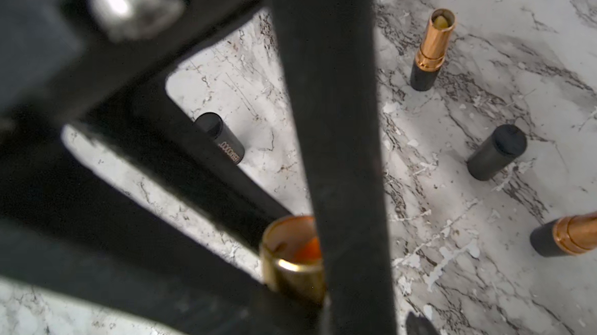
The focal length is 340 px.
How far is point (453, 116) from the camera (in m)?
0.26
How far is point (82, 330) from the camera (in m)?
0.22
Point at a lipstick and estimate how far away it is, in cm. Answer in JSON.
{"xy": [570, 235], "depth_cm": 18.4}
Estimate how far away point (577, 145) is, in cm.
24.2
